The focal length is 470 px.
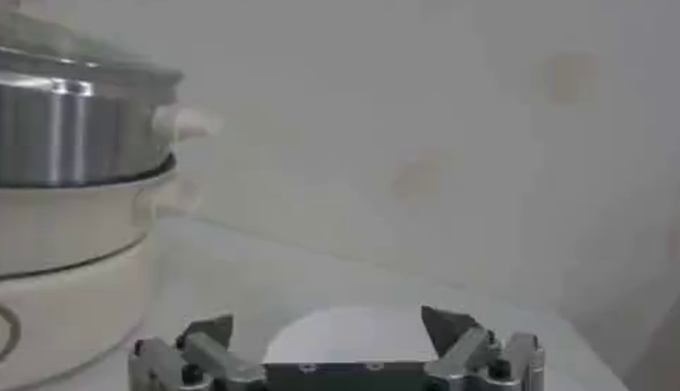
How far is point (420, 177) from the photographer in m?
0.66

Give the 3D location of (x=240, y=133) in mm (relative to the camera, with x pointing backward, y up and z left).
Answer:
(-658, 86, 141)

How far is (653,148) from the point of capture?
2.054 ft

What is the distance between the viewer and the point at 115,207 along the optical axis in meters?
0.30

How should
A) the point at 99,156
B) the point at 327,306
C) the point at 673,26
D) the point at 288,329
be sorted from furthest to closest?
the point at 673,26 → the point at 327,306 → the point at 288,329 → the point at 99,156

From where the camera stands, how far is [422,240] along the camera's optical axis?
675 mm

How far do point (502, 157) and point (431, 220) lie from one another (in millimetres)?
125

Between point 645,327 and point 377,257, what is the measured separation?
39.4 centimetres

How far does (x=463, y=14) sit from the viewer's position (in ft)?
1.99

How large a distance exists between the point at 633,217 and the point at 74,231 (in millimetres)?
668

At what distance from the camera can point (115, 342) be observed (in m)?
0.35

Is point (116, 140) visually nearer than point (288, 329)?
Yes

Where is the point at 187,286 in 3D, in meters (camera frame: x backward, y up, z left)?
(-0.492, -0.098, 0.164)

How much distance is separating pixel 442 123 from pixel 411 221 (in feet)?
0.46

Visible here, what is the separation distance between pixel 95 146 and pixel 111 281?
0.10 meters

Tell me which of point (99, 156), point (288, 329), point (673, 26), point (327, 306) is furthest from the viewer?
point (673, 26)

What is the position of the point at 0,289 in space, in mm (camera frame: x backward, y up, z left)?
(-256, -54, 196)

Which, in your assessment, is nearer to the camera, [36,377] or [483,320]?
[36,377]

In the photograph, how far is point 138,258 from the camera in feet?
1.14

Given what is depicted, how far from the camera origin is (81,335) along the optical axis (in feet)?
1.01

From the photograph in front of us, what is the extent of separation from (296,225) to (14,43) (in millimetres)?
474

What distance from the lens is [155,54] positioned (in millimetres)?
644

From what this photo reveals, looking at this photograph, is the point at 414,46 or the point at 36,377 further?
the point at 414,46
